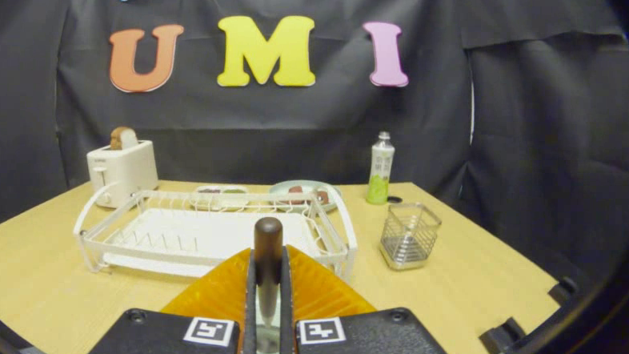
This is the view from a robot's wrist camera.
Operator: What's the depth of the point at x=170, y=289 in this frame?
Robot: around 28.7 centimetres
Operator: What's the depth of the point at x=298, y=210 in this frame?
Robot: around 59.4 centimetres
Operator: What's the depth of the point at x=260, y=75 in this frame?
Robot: around 81.0 centimetres
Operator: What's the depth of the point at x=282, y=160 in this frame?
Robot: around 91.0 centimetres
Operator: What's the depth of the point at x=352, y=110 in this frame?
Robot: around 89.8 centimetres
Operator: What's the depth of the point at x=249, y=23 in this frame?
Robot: around 73.7 centimetres
